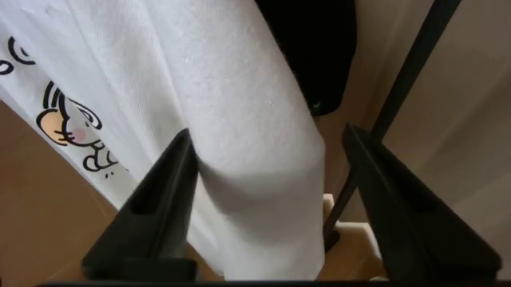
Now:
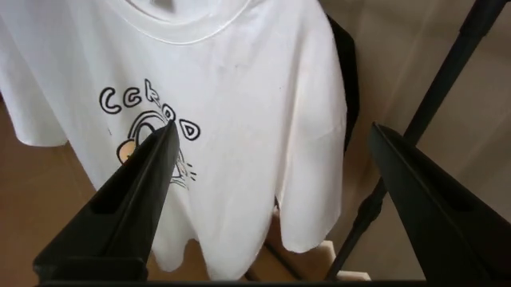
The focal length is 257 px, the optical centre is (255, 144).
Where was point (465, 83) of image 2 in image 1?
out of view
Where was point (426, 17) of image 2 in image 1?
out of view
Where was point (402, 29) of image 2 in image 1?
out of view
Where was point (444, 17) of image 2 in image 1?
out of view
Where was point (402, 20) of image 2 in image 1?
out of view
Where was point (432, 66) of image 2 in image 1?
out of view
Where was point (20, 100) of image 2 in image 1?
out of view
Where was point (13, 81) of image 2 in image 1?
out of view
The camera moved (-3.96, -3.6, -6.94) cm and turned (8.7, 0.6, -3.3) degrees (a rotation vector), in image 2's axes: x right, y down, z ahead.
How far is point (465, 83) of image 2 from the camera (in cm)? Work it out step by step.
In image 1: out of view, so can't triangulate
Estimated depth: about 48.3 cm
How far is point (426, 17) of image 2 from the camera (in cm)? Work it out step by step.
In image 1: out of view, so can't triangulate
Estimated depth: about 47.9 cm
